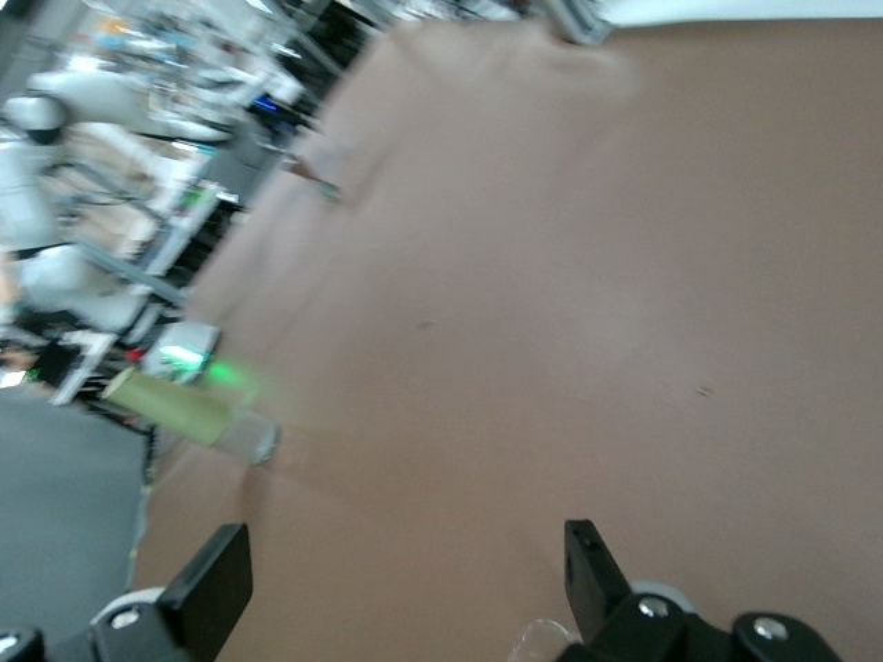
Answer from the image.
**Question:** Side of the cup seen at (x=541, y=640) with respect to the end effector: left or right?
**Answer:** right

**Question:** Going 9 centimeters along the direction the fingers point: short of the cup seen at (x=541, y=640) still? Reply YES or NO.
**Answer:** YES

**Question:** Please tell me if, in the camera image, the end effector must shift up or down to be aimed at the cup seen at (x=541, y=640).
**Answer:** down

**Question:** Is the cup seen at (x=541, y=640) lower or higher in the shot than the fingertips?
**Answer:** lower

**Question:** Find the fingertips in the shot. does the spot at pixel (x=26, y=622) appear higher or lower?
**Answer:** lower

